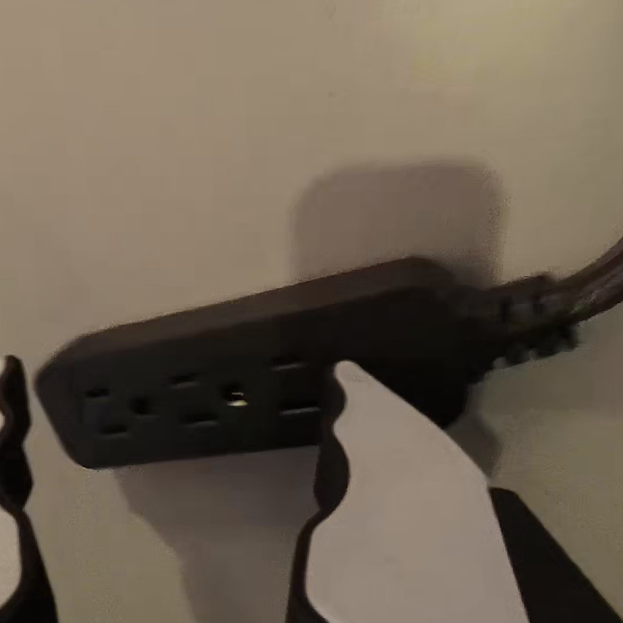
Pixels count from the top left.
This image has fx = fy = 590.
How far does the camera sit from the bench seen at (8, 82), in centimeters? 16.6cm.
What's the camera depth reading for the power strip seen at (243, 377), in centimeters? 15.4cm.
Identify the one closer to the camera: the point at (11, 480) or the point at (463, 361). The point at (11, 480).
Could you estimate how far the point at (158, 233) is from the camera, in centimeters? 17.2cm.
